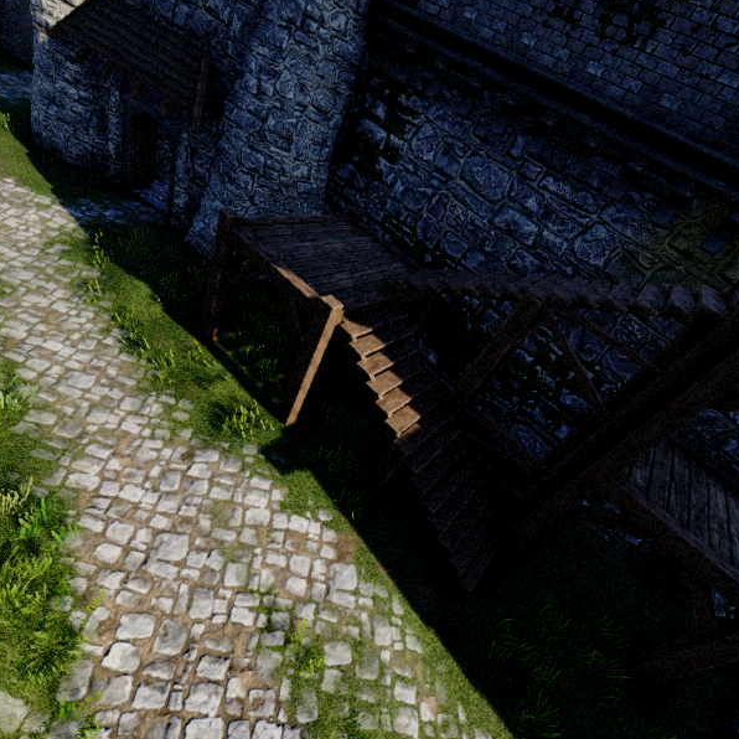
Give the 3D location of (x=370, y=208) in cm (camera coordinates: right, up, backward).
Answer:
(1, 488, -1191)

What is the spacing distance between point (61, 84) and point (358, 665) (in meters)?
18.3

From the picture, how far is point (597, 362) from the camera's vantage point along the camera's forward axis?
9.43 meters

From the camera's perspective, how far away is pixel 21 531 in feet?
16.7

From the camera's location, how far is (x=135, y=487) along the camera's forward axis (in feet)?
21.7

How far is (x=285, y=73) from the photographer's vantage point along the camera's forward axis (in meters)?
9.28

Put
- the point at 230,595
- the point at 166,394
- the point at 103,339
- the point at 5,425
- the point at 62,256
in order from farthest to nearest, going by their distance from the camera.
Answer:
the point at 62,256, the point at 103,339, the point at 166,394, the point at 5,425, the point at 230,595

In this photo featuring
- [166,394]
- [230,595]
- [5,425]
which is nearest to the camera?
[230,595]

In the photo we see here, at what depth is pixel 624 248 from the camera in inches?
331

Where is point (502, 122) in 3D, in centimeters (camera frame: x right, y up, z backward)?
(303, 565, -892)

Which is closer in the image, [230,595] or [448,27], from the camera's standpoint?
[230,595]

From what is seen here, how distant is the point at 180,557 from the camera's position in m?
6.08

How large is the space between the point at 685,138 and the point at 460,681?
32.5 feet

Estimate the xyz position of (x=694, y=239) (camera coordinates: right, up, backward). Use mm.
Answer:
(6324, 2530, -7682)

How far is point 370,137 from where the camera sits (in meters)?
11.2

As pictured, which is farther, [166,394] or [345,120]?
[345,120]

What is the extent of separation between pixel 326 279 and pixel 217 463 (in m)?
4.01

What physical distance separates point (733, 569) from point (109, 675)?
28.6 ft

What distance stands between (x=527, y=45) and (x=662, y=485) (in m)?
8.91

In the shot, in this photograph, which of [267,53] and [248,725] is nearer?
[248,725]

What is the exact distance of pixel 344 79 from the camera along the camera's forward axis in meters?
10.0

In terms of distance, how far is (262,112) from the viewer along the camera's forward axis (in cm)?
968

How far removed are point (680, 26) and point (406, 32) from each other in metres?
5.62
